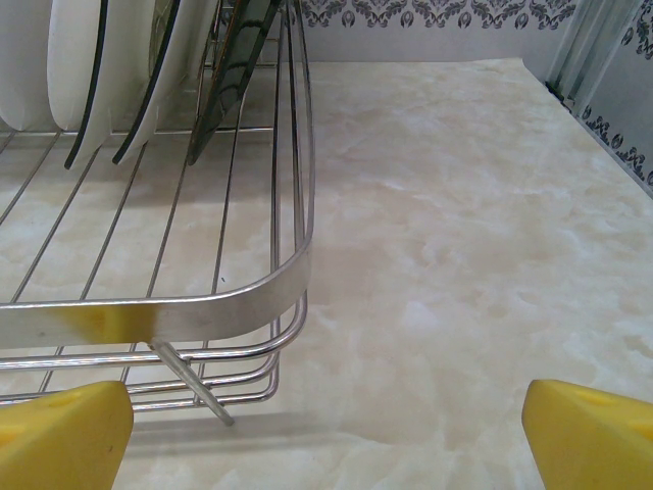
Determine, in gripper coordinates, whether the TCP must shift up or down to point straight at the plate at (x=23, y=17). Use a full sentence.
To aim directly at the plate at (x=23, y=17), the end effector must shift, in its own frame, up.
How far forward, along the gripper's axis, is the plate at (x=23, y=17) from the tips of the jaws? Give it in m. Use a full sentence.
The forward distance from the fingertips along the gripper's pointing direction to the plate at (x=23, y=17) is 0.171 meters.
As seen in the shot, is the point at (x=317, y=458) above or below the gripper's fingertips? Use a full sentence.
In the shot, the point at (x=317, y=458) is below the gripper's fingertips.
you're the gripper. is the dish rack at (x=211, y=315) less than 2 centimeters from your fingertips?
No
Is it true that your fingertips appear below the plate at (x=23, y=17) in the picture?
Yes.
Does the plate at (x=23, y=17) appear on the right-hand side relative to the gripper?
No
